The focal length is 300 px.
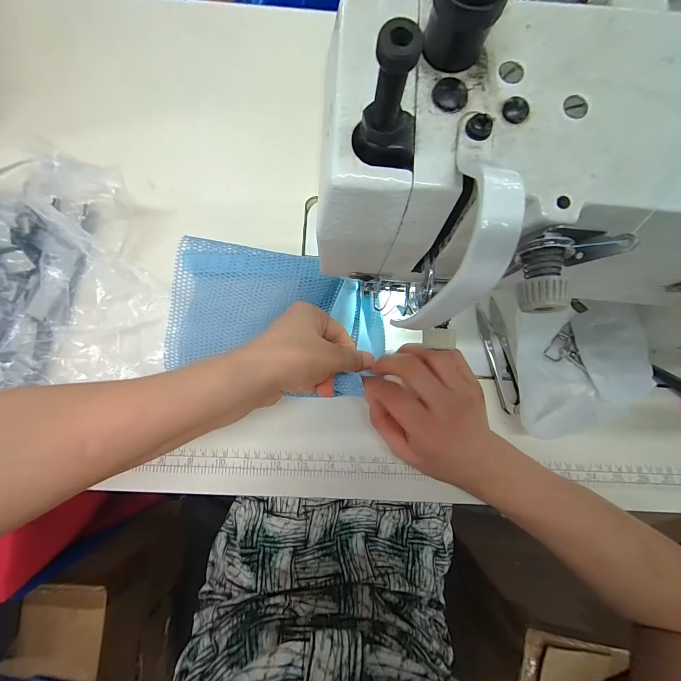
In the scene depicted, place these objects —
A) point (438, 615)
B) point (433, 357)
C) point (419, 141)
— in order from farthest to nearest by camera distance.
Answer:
1. point (438, 615)
2. point (433, 357)
3. point (419, 141)

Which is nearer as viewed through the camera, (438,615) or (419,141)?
(419,141)

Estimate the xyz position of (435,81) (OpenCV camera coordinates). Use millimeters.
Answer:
(29, -80, 92)

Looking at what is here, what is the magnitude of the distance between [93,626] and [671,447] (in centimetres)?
78.8

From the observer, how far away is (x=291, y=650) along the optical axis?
0.23 metres

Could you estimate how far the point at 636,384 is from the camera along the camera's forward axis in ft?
0.94

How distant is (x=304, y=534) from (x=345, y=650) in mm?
161

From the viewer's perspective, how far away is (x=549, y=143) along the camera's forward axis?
0.09 m

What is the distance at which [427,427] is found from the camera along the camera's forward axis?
223 mm

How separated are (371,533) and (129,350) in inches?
15.81

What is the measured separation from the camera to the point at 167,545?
64.6cm

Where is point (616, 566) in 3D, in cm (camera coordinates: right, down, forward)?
(22.4, 18.4, 24.4)

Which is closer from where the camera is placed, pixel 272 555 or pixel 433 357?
pixel 433 357

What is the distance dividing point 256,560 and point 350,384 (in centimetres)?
29.2

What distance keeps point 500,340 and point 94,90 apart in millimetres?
528

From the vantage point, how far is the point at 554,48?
0.10 metres

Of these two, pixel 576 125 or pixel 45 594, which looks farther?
pixel 45 594

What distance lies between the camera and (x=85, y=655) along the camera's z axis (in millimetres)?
444

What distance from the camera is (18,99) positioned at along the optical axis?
323 mm

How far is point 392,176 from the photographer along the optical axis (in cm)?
9.1

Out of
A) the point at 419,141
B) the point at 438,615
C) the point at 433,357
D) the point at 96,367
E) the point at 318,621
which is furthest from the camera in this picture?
the point at 438,615

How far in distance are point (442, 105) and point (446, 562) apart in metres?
0.55

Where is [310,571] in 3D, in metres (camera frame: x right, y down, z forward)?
(-0.039, 0.302, 0.393)
